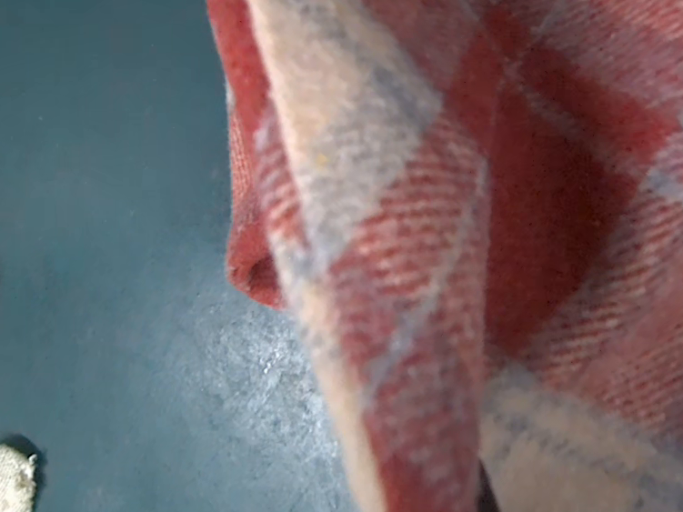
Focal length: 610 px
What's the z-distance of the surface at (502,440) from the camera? 5.1 in.
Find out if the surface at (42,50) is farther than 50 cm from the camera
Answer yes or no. No.
